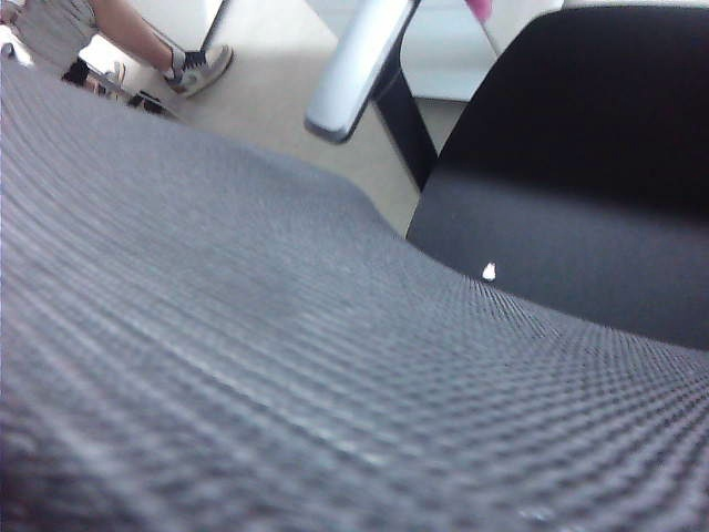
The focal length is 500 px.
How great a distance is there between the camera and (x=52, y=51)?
1.737 metres

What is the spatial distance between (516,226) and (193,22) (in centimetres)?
195.5

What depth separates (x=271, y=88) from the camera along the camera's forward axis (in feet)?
5.878

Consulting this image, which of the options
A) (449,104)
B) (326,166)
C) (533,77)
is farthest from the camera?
(326,166)

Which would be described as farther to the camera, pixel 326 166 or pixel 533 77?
pixel 326 166

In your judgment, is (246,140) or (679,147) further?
(246,140)

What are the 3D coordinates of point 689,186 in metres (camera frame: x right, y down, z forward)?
(0.352, -0.083, 0.542)

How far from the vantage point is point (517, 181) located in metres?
0.656

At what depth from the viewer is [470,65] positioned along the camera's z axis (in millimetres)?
1085

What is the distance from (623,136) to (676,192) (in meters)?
0.087

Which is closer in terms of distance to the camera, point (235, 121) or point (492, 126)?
point (492, 126)

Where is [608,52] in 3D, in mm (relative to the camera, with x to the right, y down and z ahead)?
(271, -231, 553)

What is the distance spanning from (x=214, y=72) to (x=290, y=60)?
1.378 feet

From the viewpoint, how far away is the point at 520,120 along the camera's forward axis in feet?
2.140

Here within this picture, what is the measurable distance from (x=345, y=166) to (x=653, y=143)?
976 mm

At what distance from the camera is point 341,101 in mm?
563

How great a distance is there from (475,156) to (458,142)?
0.035 metres

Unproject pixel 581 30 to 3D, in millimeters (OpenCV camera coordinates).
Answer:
(241, -256, 553)

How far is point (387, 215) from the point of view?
4.287 ft

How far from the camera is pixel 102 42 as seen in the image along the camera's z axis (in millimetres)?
2754

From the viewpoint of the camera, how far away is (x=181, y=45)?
6.808ft

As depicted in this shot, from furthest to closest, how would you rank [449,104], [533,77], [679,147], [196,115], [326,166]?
[196,115], [326,166], [449,104], [533,77], [679,147]

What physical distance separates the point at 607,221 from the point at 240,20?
6.302 feet
